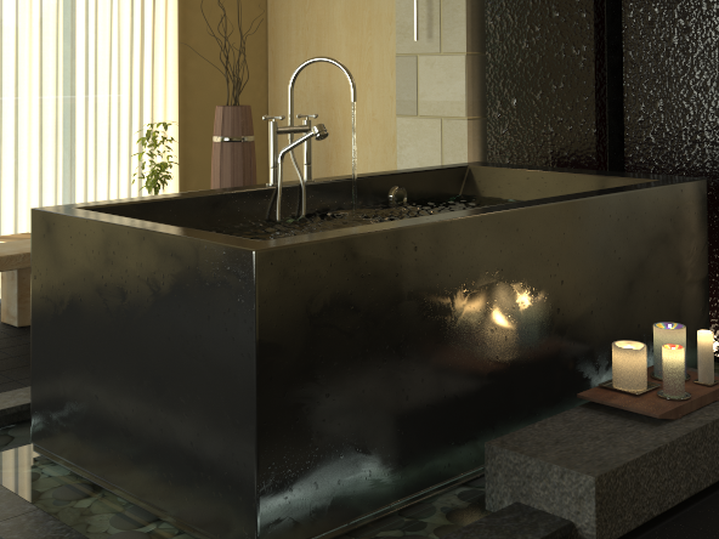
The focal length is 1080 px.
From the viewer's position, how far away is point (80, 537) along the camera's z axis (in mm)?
2614

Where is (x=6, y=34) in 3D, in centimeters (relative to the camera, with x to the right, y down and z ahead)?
(-174, -116, 522)

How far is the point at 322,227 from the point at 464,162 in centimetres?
165

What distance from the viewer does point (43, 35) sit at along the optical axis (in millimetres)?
5356

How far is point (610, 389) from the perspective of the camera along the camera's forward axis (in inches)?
126

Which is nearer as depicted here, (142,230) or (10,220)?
(142,230)

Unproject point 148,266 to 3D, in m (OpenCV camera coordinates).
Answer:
(-0.55, -0.01, 2.78)

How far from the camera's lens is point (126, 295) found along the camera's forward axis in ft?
9.42

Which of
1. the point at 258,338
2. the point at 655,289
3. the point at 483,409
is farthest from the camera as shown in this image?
the point at 655,289

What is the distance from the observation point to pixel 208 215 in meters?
3.57

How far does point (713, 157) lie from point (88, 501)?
2.67 m

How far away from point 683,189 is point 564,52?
1047 mm

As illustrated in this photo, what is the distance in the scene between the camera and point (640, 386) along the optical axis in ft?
10.4

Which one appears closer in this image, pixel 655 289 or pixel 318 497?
pixel 318 497

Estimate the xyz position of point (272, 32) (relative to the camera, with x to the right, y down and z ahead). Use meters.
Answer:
(-0.52, -1.43, 6.42)

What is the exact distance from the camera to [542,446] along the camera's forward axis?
2.86m

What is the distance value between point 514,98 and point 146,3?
2.19 metres

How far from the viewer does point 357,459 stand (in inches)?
110

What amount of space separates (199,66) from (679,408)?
3.89m

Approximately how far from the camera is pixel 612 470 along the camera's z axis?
2.70 meters

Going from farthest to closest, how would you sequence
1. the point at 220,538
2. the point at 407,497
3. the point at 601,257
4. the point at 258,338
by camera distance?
the point at 601,257
the point at 407,497
the point at 220,538
the point at 258,338

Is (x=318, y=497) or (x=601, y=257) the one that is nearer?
(x=318, y=497)

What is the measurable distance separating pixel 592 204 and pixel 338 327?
1134 millimetres
